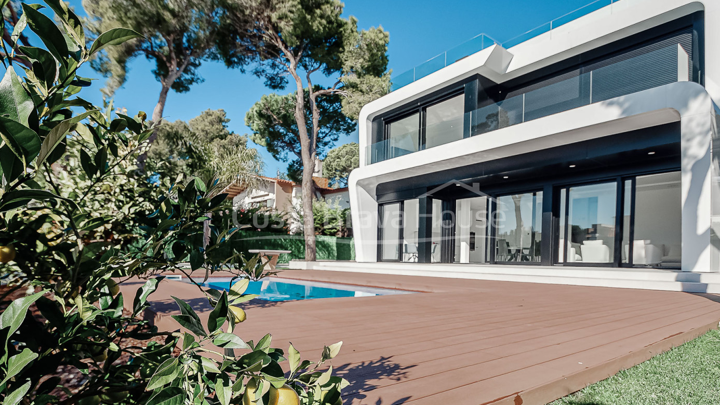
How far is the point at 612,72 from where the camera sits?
8.54 m

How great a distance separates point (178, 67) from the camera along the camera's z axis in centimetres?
1546

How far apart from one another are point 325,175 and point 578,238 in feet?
71.1

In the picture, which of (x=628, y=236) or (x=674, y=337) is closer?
(x=674, y=337)

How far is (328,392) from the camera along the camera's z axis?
2.70ft

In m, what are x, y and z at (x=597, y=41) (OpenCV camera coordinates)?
(5.91, -4.01, 9.60)

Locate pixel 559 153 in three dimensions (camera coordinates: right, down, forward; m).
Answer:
(4.91, -1.20, 9.42)

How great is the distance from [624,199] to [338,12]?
12.4 metres

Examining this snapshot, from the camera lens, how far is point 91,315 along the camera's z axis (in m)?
0.73

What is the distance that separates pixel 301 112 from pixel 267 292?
353 inches

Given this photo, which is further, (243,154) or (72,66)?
(243,154)

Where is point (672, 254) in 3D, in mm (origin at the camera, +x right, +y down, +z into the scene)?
(7602, 1271, 9184)

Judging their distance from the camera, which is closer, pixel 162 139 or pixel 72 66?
pixel 72 66

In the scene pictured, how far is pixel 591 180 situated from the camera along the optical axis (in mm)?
9576

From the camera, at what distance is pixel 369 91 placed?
16.1 meters

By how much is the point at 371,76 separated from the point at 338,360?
15.4m

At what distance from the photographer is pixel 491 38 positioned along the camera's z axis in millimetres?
11456

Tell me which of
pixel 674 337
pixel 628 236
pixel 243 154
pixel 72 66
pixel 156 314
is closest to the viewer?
pixel 72 66

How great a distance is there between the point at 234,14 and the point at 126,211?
1491cm

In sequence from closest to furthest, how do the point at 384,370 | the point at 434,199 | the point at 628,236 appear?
the point at 384,370 → the point at 628,236 → the point at 434,199

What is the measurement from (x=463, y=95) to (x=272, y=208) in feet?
35.6

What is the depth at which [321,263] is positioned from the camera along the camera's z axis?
47.9 feet

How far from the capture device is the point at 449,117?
43.7 feet
